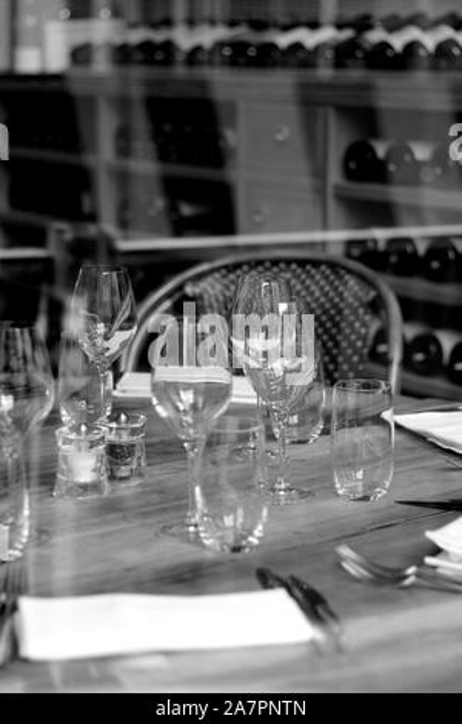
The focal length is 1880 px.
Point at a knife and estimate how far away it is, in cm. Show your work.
Location: (301, 601)
Endpoints: (264, 569), (336, 640)
Apparent size = √((336 − 264)² + (640 − 569)²) = 101 px
Real size ≈ 8.1 cm
Depth = focal length × real size ÷ apparent size = 1880 × 8.1 ÷ 101 = 150.8 cm
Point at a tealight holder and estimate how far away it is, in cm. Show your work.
Location: (82, 462)
Endpoints: (80, 498), (82, 425)
Apparent size = √((82 − 80)² + (498 − 425)²) = 73 px
Real size ≈ 6.9 cm
Depth = focal length × real size ÷ apparent size = 1880 × 6.9 ÷ 73 = 177.7 cm
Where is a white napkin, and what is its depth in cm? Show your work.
Location: (157, 623)
Endpoints: (19, 629), (305, 620)
Apparent size = √((305 − 19)² + (629 − 620)²) = 286 px
Real size ≈ 22.1 cm
Depth = focal length × real size ÷ apparent size = 1880 × 22.1 ÷ 286 = 145.3 cm
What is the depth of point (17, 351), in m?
1.667
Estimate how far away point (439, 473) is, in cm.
190.7
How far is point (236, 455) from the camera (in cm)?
159.2
